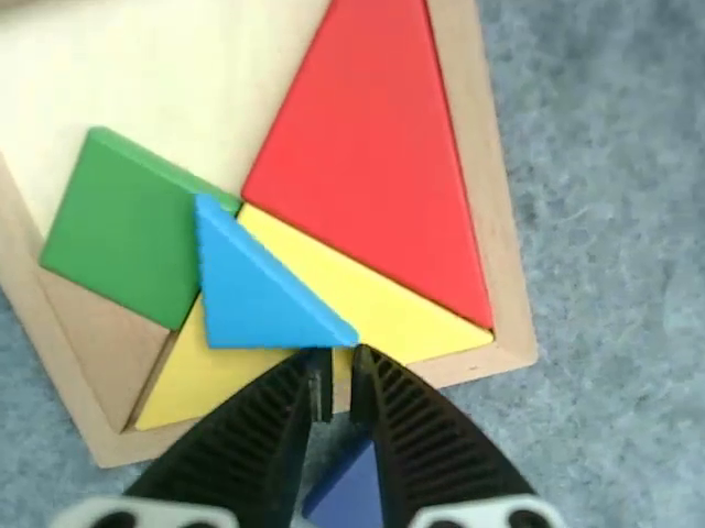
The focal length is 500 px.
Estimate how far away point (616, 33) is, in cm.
11.2
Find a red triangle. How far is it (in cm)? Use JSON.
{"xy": [369, 165], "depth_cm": 10.9}
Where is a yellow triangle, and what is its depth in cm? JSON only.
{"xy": [397, 315], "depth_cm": 12.1}
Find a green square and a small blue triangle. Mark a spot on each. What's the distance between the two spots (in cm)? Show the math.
Green square: at (120, 227), depth: about 11.3 cm
Small blue triangle: at (247, 292), depth: about 11.0 cm
Gap in the image plane: about 3.3 cm
Depth gap = 11.3 - 11.0 = 0.3 cm
Distance = sqrt(gap in the image plane^2 + depth gap^2) = sqrt(3.3^2 + 0.3^2) = 3.3 cm
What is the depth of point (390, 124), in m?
0.11
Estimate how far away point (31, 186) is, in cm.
11.7
